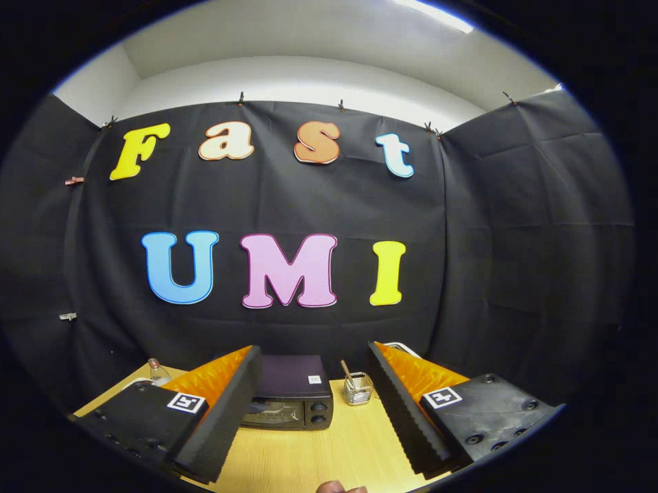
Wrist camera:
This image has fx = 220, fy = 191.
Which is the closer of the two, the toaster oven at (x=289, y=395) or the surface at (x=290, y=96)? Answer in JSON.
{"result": "toaster oven at (x=289, y=395)"}
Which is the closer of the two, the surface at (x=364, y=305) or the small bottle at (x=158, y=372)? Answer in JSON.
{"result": "small bottle at (x=158, y=372)"}
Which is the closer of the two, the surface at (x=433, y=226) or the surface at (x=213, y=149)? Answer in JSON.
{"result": "surface at (x=213, y=149)"}
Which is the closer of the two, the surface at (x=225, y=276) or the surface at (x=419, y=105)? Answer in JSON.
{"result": "surface at (x=225, y=276)"}
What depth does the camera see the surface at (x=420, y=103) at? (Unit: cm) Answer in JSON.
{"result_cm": 126.9}
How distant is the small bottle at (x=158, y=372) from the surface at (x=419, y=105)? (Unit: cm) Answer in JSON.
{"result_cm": 215.9}
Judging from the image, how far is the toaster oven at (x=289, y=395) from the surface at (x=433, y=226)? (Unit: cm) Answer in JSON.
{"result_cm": 101.3}
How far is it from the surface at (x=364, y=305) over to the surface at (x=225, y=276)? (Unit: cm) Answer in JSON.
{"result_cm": 56.2}
